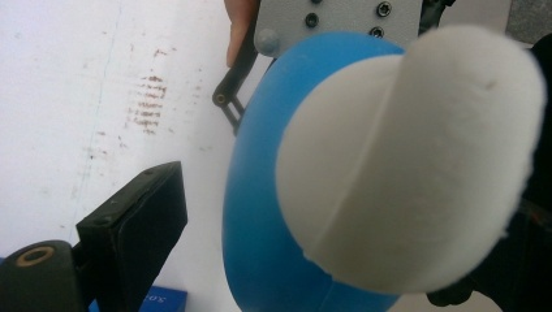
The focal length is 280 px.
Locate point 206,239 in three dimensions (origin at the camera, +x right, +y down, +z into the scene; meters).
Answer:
(-0.088, 0.105, 0.356)

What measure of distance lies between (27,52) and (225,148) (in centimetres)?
27.2

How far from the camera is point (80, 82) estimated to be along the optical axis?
35.0 cm

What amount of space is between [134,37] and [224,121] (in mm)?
155

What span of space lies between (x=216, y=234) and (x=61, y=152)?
21.8 cm

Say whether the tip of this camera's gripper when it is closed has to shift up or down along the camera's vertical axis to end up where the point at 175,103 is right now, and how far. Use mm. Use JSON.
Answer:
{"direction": "up", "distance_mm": 74}

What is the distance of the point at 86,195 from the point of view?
35.0 centimetres

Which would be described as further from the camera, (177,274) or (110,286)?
(177,274)

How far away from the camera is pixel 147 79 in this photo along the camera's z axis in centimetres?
35.3

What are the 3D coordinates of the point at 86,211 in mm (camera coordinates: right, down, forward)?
(-237, 69, 351)

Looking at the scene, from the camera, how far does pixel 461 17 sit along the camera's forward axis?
104.7 centimetres

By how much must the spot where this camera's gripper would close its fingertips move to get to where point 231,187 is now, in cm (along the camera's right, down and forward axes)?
(-2.3, 0.2, -3.1)

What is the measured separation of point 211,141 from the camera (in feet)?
1.166

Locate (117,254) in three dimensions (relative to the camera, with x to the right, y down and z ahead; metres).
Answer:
(-0.036, 0.022, 0.063)

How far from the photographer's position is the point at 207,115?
1.165ft

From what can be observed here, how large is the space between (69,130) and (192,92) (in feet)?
0.522

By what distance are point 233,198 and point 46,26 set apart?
16.52 inches

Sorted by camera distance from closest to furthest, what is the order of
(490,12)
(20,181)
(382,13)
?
1. (382,13)
2. (20,181)
3. (490,12)

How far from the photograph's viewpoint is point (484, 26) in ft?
3.441

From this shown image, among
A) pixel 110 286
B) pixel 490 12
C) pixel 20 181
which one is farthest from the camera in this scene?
pixel 490 12

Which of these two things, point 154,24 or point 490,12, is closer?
point 154,24

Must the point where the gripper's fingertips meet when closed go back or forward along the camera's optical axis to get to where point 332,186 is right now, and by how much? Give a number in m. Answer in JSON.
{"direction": "back", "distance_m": 0.049}

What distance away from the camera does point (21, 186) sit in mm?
348

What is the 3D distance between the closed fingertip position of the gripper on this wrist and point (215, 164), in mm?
257

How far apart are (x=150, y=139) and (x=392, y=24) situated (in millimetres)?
322

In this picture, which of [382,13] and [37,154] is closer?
[382,13]

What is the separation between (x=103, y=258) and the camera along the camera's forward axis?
0.063m
